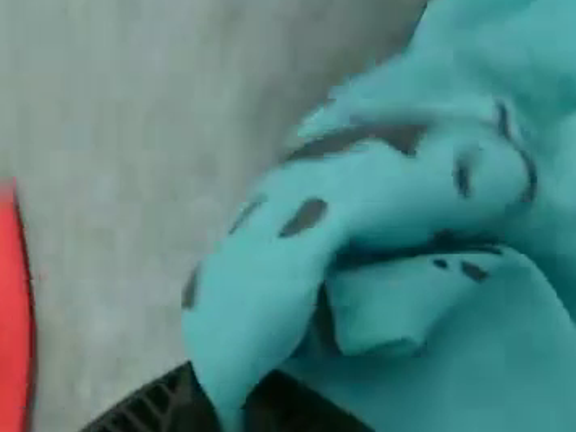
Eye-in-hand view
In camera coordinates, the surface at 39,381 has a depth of 27.2 cm.
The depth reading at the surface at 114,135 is 27.6 cm.
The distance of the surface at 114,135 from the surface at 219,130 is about 4.1 cm.
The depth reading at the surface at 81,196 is 27.6 cm.
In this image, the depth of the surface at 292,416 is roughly 11.4 cm.
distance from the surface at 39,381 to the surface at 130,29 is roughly 13.7 cm
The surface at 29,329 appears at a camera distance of 27.2 cm.
